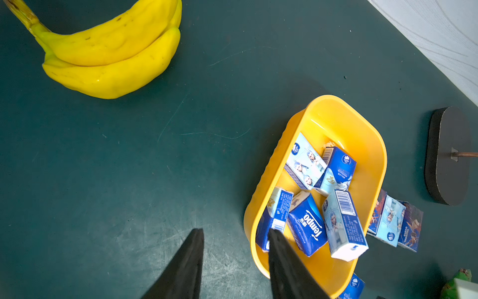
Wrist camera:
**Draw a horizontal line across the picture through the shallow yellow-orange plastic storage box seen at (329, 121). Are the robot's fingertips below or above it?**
below

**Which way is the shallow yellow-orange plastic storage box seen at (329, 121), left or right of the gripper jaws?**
right

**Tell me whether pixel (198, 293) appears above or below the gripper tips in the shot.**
below

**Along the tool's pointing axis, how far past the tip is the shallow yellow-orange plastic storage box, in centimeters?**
21.2

